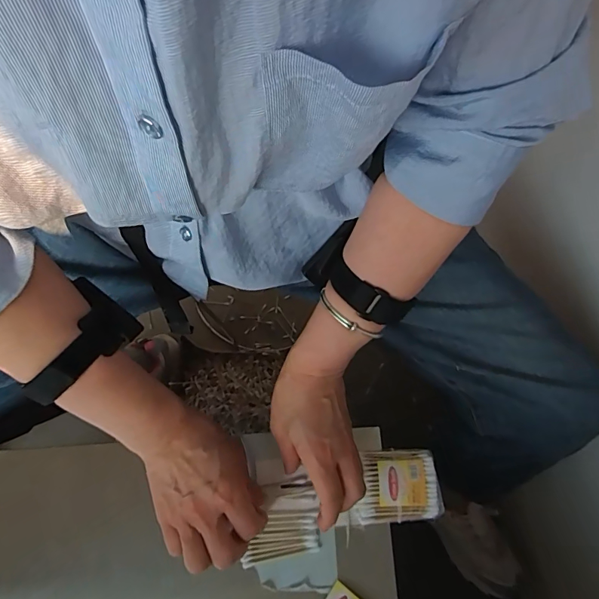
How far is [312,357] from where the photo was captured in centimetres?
35.1

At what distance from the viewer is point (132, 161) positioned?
20.6 centimetres

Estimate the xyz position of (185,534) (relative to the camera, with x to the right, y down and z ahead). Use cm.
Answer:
(-9.2, 18.9, 34.2)

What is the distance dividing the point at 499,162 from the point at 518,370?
231mm

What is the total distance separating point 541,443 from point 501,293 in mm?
167

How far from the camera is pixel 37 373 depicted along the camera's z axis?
306 mm

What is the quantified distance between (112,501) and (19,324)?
23.1 cm

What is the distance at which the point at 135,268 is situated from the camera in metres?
0.424

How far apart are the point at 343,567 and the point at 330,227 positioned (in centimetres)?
30.9

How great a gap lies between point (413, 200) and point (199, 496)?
27.8 centimetres

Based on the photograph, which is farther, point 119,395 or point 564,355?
point 564,355

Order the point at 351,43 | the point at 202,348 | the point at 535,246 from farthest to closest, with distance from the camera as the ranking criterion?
the point at 202,348 → the point at 535,246 → the point at 351,43

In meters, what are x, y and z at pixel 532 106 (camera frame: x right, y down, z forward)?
(0.129, -0.107, 0.237)

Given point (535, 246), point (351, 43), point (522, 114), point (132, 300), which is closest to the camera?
point (351, 43)

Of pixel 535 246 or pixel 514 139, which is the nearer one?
pixel 514 139

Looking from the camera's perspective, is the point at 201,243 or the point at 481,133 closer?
the point at 481,133

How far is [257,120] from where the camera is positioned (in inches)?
7.82

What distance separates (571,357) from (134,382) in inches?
15.81

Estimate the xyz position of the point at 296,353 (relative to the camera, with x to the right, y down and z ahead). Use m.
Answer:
(-0.002, 0.045, 0.357)

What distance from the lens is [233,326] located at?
3.064ft

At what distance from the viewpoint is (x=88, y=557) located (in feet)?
1.333

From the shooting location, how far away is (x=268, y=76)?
7.04 inches

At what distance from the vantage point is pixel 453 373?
43.4cm
